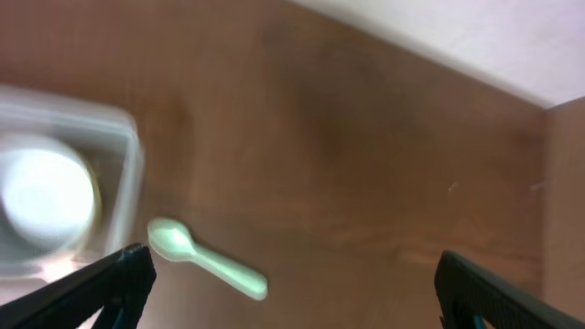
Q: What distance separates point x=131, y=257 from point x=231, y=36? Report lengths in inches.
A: 15.6 in.
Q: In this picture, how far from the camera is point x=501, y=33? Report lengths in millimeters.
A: 423 mm.
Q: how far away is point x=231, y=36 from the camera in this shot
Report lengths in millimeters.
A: 419 mm.
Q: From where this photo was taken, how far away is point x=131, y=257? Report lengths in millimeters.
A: 84 mm.
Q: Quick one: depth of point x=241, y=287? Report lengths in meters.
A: 0.367 m.
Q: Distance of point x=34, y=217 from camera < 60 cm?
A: Yes.
